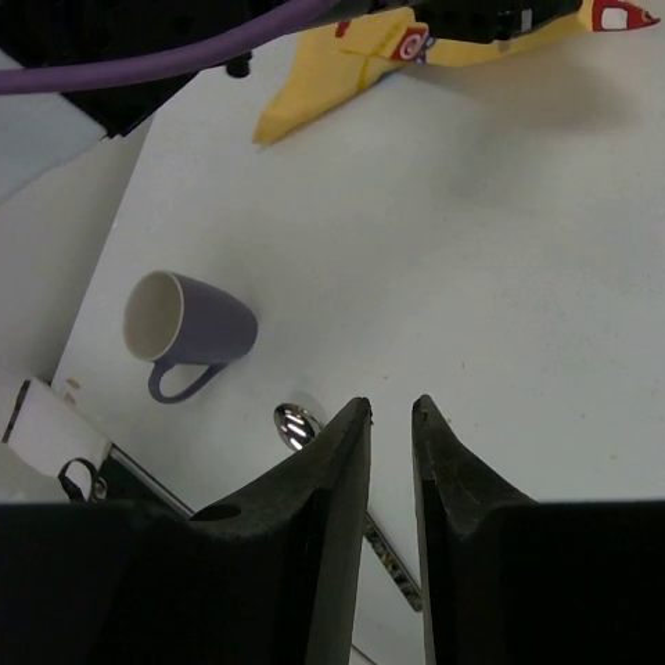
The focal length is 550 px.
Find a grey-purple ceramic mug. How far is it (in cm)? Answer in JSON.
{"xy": [180, 319], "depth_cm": 46.1}
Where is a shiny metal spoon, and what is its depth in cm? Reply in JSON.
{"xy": [298, 426], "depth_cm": 48.8}
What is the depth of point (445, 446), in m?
0.104
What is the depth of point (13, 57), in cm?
17.3
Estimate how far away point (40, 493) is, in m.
0.397
